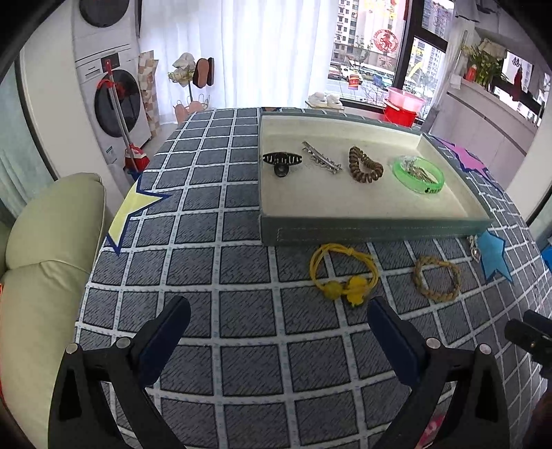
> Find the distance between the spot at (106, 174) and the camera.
706 mm
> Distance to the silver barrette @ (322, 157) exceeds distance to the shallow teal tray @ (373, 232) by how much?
74 mm
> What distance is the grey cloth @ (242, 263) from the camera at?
160 mm
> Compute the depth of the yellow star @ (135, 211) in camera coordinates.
192 mm
